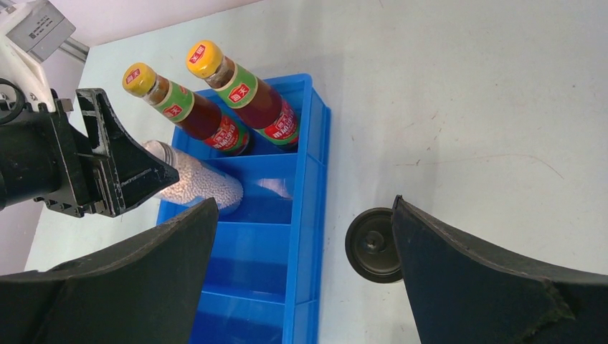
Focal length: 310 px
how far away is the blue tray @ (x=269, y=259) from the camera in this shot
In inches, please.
15.8 in
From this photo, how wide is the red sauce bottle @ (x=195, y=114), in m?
0.042 m
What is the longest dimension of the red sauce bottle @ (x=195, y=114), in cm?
17.7 cm
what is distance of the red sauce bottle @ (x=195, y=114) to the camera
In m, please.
0.354 m
